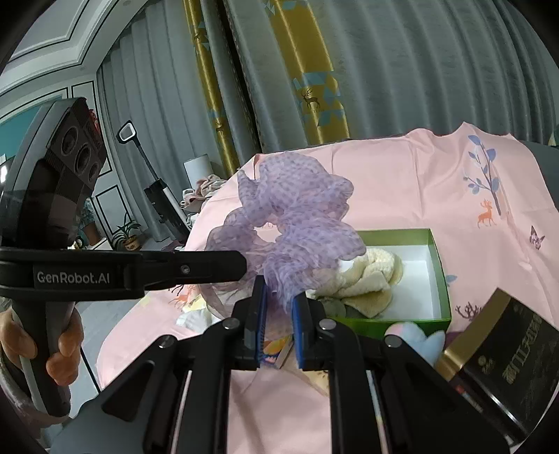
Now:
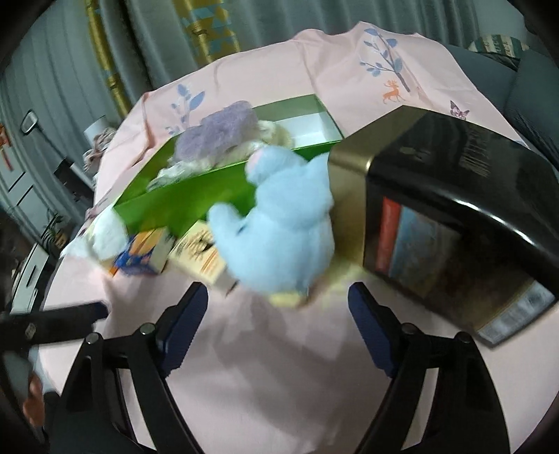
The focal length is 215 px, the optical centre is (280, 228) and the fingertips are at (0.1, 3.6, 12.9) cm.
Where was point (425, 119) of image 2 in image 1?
[500, 322]
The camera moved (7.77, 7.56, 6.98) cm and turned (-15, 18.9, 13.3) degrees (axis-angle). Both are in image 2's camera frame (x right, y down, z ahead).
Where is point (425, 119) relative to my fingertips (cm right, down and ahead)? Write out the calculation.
In image 1: (500, 322)
Lens distortion: too large to triangulate
Depth ≈ 11.1 cm
Right of the camera ≈ 10.2 cm
Down from the camera ≈ -7.6 cm
From the fingertips = (right, down, depth) − fingertips = (10.2, -7.6, 11.1) − (0.1, 3.6, 12.9) = (10.1, -11.2, -1.8) cm
If I closed now, would that point be between the fingertips? no
